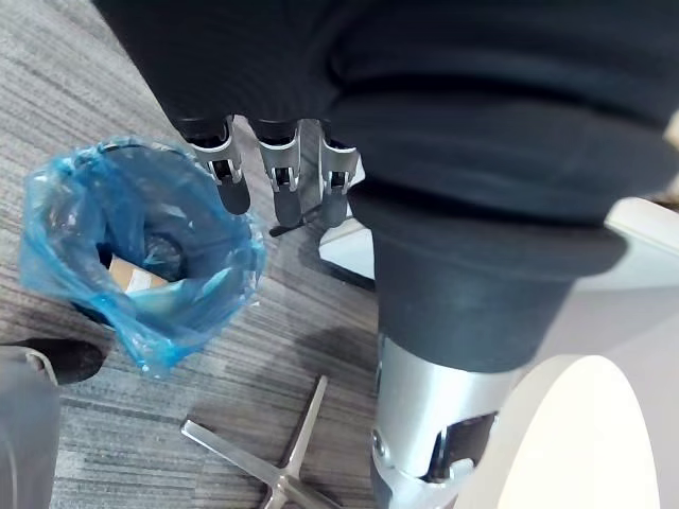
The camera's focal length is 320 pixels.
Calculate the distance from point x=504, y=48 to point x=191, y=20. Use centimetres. Estimated: 5.2 cm.
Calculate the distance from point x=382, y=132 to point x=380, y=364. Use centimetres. Estimated: 5.1 cm.
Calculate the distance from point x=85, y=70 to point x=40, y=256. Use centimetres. Estimated: 44.9 cm.
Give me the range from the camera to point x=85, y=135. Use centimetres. It's roughly 54.3 cm from the lens.
